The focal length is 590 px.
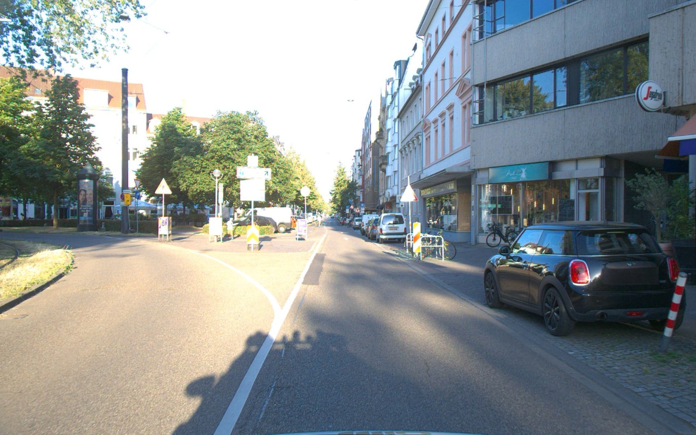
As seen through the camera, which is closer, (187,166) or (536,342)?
(536,342)

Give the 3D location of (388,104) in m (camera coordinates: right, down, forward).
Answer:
(4.24, -12.81, 72.06)

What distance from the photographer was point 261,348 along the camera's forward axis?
6813 millimetres

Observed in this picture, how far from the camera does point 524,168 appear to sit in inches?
1011

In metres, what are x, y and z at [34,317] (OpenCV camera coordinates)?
(-5.14, 1.58, 9.41)

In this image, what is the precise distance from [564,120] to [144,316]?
19444mm

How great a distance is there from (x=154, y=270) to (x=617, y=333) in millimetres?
12927

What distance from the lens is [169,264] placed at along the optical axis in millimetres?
18875

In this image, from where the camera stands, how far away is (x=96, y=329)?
8.22 meters

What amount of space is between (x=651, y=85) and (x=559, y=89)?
17.9 m

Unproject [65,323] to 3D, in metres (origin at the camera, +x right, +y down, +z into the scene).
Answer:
(-4.32, 1.56, 8.78)

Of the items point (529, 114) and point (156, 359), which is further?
point (529, 114)

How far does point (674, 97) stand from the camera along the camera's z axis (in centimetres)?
1219

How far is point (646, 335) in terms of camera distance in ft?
25.4

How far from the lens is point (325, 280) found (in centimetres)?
1449

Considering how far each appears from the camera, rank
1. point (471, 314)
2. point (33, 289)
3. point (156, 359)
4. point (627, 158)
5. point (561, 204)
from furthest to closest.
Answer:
1. point (561, 204)
2. point (627, 158)
3. point (33, 289)
4. point (471, 314)
5. point (156, 359)

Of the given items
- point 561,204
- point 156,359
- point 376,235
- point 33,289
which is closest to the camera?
point 156,359

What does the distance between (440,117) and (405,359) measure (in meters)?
34.0

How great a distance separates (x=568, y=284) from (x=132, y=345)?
18.2ft

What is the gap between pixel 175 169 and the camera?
46.2 m

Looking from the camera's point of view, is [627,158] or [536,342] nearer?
[536,342]

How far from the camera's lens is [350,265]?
19.3 metres

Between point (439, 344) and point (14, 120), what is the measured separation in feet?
188
